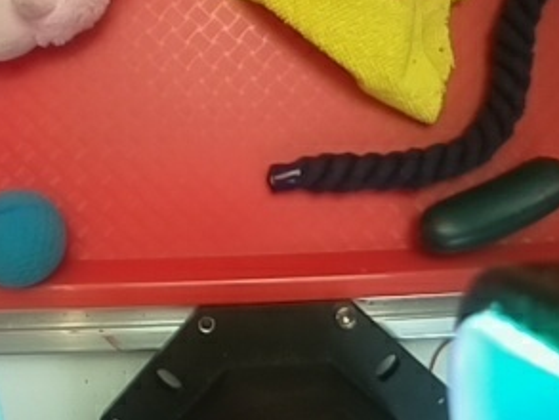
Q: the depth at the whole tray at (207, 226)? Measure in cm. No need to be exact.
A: 28
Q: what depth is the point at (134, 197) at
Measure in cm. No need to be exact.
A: 27
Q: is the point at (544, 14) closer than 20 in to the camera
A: Yes.
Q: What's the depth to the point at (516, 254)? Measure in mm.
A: 288
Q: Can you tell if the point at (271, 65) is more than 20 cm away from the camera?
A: Yes.
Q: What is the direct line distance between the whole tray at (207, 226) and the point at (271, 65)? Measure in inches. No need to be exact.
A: 3
